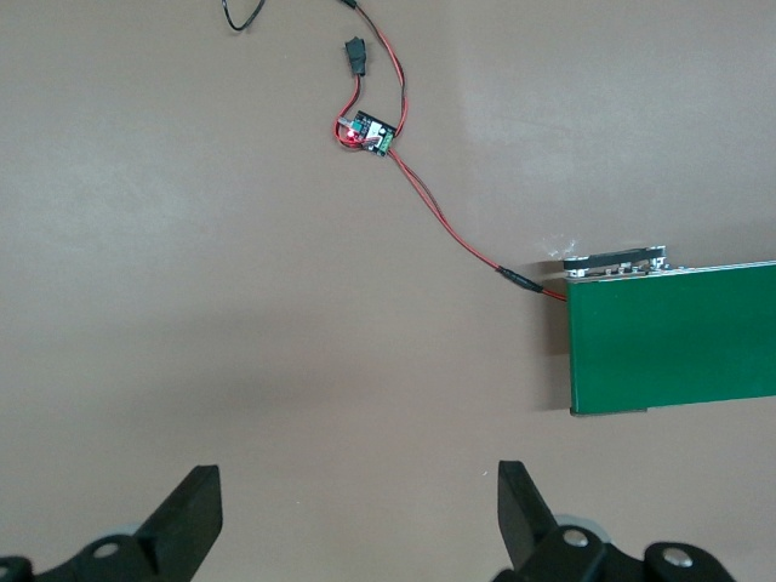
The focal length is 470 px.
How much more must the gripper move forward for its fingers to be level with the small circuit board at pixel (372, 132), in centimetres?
approximately 38.9 cm

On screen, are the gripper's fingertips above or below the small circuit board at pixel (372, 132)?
below

